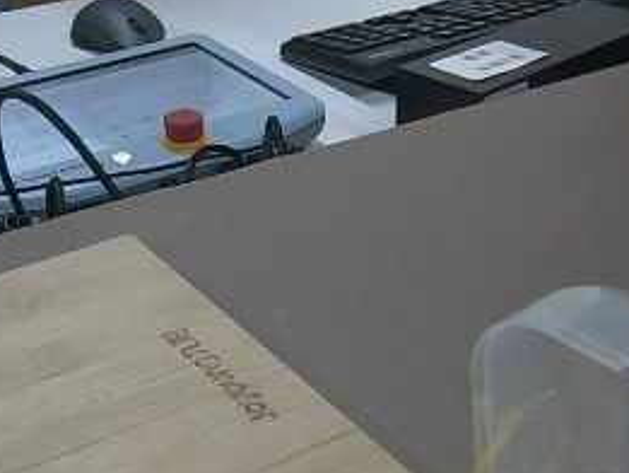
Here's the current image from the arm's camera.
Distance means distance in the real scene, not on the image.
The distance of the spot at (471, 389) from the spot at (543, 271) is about 9.9 cm.
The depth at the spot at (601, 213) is 55.0 cm.
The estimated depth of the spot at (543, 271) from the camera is 50.1 cm.
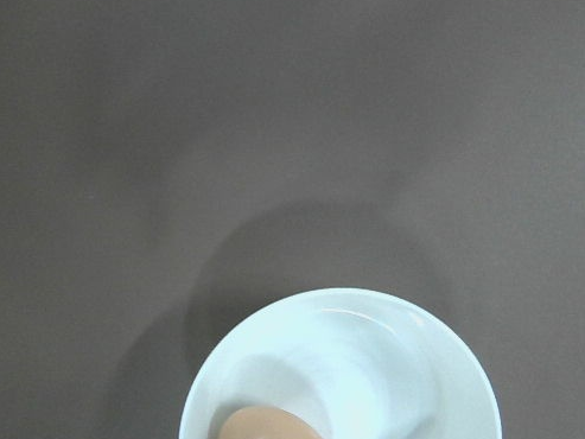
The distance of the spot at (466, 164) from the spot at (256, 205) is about 9.4 cm.
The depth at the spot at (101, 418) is 24.5 cm.
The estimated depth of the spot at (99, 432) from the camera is 24.5 cm.
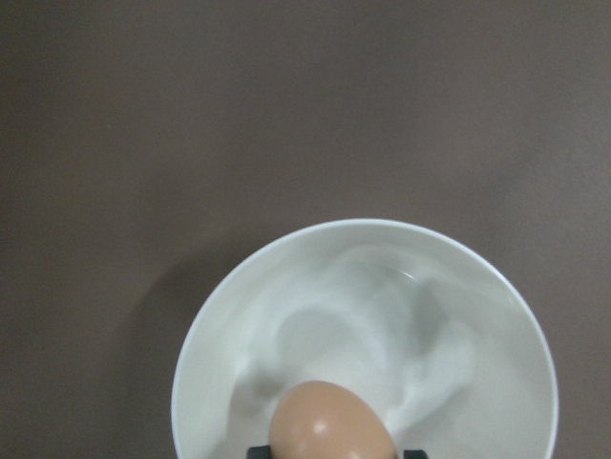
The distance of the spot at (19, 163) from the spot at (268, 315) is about 12.2 cm.
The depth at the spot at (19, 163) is 18.6 cm.
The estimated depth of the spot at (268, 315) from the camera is 17.6 cm.
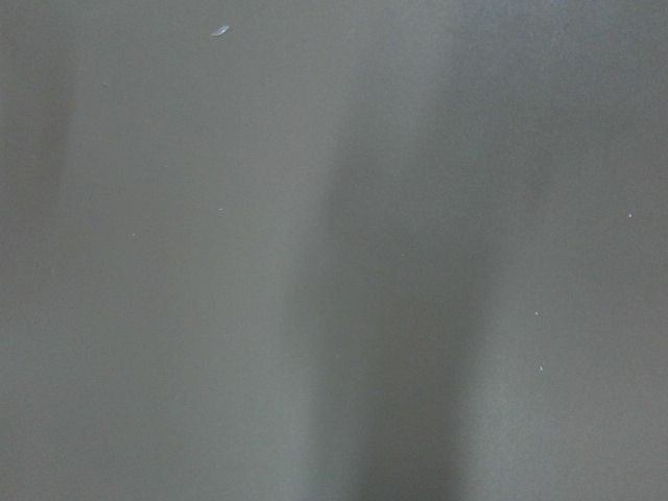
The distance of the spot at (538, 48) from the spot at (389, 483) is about 28.0 cm.
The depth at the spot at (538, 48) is 27.8 cm.
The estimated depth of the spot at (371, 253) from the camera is 30.6 cm.
